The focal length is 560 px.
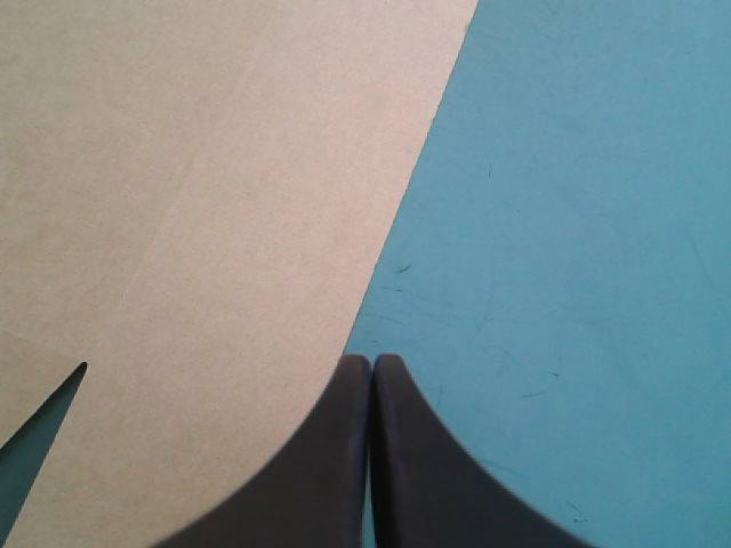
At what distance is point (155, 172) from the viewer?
269 mm

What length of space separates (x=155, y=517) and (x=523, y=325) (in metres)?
0.182

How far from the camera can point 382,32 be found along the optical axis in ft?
1.005

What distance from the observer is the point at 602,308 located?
28.1 centimetres

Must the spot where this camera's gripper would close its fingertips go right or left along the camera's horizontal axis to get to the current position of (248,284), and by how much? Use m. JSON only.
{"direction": "left", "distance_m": 0.055}

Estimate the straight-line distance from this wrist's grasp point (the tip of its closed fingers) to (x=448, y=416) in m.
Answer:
0.148

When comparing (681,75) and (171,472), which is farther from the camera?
(681,75)

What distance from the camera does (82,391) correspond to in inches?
9.48

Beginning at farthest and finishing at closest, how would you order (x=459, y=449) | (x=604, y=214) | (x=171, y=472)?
(x=604, y=214)
(x=171, y=472)
(x=459, y=449)

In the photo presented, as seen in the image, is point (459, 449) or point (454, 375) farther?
point (454, 375)

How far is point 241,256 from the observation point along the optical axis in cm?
26.4

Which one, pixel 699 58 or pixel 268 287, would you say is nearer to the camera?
pixel 268 287

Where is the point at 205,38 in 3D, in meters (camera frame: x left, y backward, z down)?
(0.082, -0.291, -0.107)

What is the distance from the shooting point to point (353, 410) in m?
0.094

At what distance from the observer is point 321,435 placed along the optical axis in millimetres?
86

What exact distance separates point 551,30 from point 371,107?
0.383 ft

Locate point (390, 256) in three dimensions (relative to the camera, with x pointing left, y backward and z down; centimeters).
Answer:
(-1.3, -27.4, 0.4)

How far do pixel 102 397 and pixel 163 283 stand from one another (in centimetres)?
5.4

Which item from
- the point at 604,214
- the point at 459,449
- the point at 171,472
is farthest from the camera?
the point at 604,214

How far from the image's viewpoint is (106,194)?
26.4cm

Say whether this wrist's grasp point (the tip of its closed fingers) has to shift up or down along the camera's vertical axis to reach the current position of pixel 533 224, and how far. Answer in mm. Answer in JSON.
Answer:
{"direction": "up", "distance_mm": 44}

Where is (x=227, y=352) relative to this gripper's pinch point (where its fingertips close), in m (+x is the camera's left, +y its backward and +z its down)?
(0.062, -0.130, 0.015)

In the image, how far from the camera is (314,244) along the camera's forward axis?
10.63 inches

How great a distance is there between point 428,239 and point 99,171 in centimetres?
15.9

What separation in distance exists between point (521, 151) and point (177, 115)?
0.578 feet

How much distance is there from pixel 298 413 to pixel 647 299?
18.1 cm

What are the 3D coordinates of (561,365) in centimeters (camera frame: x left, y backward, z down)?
(-9.4, -27.1, 5.7)
